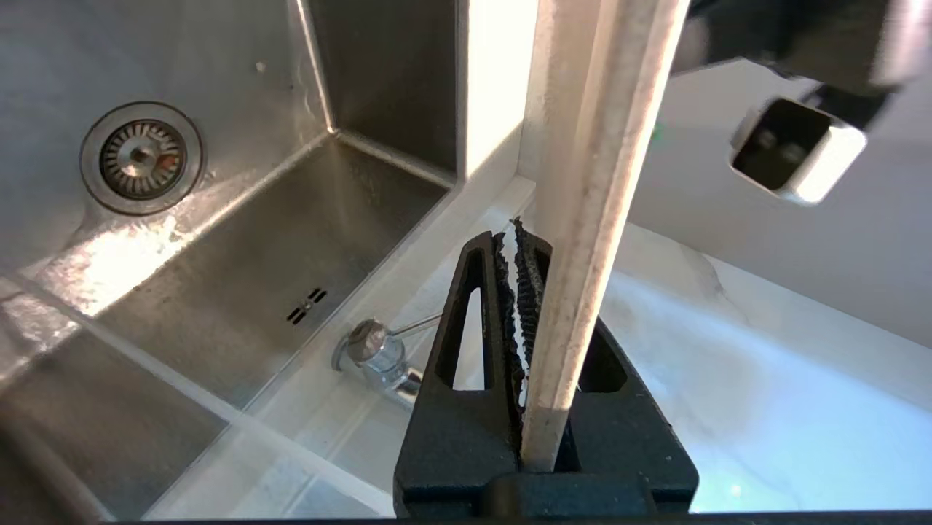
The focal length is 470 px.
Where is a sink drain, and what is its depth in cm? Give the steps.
Pixel: (140, 148)
Edges: (133, 104), (149, 213)
Apparent span = √((149 − 133)² + (213 − 104)²) = 110 px
True span ≈ 11.0 cm
Depth = focal length × true span ÷ apparent span = 470 × 11.0 ÷ 110 = 47.0 cm
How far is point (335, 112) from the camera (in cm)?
63.7
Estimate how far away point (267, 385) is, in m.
0.452
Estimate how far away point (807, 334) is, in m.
0.617
